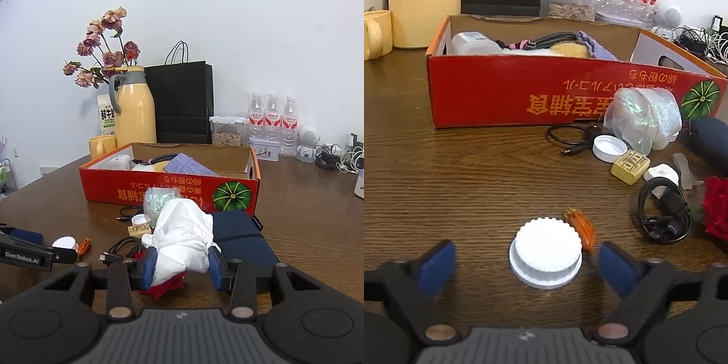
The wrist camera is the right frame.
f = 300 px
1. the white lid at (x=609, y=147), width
Around 27 millimeters.
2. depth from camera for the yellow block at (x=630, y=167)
Around 222 millimeters.
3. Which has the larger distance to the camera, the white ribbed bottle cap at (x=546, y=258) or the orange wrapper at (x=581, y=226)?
The orange wrapper.
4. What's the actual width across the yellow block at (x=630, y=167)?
Around 24 millimeters.
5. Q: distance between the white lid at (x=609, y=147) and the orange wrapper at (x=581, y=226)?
Around 96 millimeters.
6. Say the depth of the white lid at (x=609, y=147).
Around 245 millimeters.
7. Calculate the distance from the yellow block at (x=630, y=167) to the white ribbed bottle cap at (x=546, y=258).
Around 113 millimeters.
